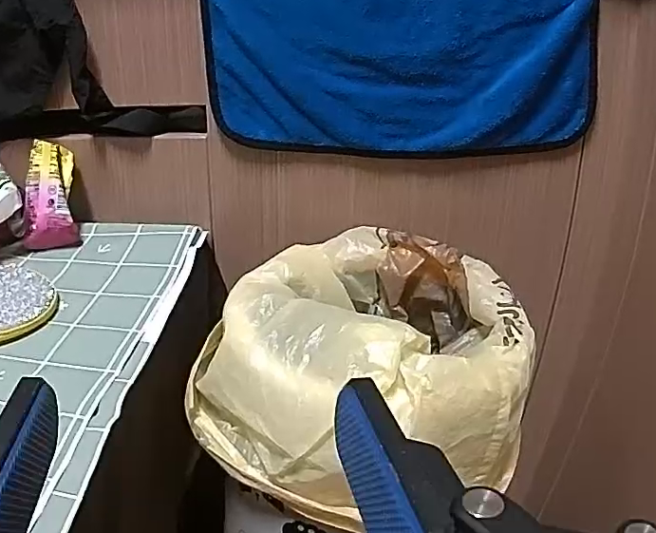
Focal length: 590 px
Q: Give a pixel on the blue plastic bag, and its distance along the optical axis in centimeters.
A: No blue plastic bag in view, so I can't say.
Q: What's the z-distance of the blue towel at (399, 55) from the camera, in centimeters?
A: Seen from the camera, the blue towel at (399, 55) lies at a depth of 48.4 cm.
Q: I'd like the distance from the camera to the spot at (309, 12). (in centimeters)
A: The scene depth at the spot at (309, 12) is 47.0 cm.
Q: Which is farther out, the yellow-bagged bin at (356, 354) or the spot at (180, 209)?
A: Looking at the yellow-bagged bin at (356, 354) and the spot at (180, 209), the one further back is the spot at (180, 209).
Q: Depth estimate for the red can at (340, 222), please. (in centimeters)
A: This photo doesn't show any red can.
